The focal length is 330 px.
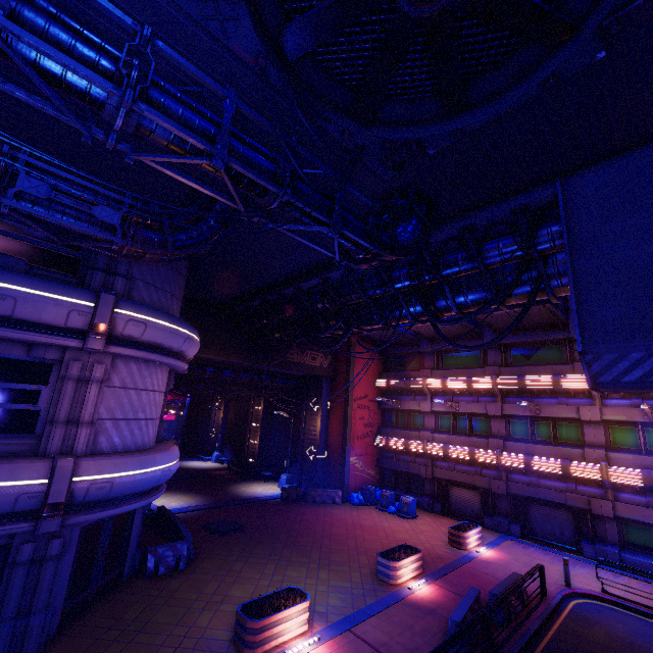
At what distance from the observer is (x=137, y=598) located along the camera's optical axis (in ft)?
35.5

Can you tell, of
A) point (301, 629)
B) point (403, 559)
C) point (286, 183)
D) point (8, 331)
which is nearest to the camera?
point (286, 183)

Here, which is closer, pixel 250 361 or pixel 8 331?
pixel 8 331

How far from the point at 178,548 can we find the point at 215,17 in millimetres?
16241

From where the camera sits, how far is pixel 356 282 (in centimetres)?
1394

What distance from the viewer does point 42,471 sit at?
8.26m

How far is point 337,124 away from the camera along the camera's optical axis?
5.96 m

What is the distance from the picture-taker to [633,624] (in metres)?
11.7

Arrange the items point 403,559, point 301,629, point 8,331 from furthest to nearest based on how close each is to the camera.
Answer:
point 403,559 > point 301,629 > point 8,331

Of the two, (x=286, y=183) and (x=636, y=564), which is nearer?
(x=286, y=183)

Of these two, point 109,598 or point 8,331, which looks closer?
point 8,331

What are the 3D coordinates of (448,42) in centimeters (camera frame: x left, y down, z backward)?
(-181, -423, -486)

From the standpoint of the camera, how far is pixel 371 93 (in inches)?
218

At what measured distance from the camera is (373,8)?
4543 mm

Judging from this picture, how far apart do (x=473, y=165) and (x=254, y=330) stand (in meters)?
16.5

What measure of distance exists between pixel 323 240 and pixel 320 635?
12.7m

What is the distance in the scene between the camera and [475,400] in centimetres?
2283

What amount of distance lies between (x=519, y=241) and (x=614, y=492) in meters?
16.1

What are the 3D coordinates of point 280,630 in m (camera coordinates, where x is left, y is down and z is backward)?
(1.30, 8.51, -9.16)

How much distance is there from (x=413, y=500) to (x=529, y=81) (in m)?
23.0

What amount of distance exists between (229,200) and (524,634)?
1526cm

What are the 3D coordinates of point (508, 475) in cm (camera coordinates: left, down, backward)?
(-1142, 937, -2047)

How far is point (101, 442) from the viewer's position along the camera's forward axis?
10000 millimetres
